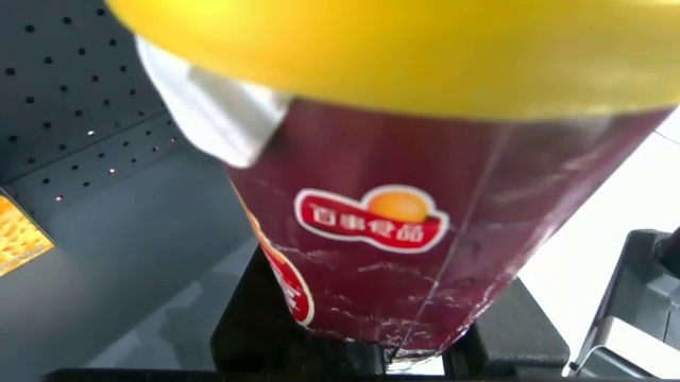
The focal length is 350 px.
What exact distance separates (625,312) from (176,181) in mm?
562

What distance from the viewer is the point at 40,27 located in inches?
10.34

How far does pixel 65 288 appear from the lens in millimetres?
306

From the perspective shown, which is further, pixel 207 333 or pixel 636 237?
pixel 636 237

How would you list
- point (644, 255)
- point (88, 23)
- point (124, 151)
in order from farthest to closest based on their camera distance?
point (644, 255)
point (124, 151)
point (88, 23)

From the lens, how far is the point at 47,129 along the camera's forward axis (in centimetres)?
30.7

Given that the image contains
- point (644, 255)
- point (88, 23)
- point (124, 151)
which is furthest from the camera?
point (644, 255)

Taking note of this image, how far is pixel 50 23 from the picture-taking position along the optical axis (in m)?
0.266

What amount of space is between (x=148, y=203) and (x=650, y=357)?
0.577 m

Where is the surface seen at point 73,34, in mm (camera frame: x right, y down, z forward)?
(-213, -128, 281)

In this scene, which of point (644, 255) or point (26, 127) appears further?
point (644, 255)

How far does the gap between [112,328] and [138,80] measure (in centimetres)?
22.8

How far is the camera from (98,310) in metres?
0.298

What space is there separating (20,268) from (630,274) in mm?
697

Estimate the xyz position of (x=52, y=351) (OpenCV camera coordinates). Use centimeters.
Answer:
(-22.5, 12.3, 27.4)

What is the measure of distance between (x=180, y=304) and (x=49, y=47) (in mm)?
231

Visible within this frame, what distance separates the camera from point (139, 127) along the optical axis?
37.2 centimetres

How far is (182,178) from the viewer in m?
0.399

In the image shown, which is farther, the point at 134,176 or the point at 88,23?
the point at 134,176

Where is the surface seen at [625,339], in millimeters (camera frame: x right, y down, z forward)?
(333, 169, 412)

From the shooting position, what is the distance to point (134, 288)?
0.315m

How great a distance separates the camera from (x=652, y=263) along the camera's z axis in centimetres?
48.2

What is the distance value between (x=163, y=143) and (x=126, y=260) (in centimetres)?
14.2
